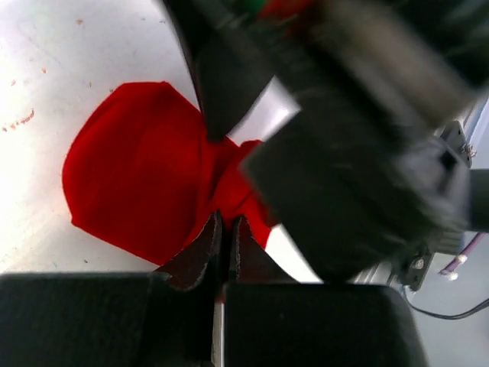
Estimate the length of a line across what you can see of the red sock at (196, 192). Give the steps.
Physical size ≈ 10.1 cm
Edges: (78, 133), (270, 229)
Size in pixels = √((270 - 78)² + (229 - 133)²) = 215 px
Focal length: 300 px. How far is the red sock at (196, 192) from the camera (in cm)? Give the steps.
Distance = focal length · physical size / size in pixels = 300 · 10.1 / 215 = 14.1 cm
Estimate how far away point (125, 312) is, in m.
0.031
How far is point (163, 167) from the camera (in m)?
0.153
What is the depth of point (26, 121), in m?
0.121
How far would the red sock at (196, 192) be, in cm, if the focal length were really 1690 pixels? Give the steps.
Distance = focal length · physical size / size in pixels = 1690 · 10.1 / 215 = 79.4 cm
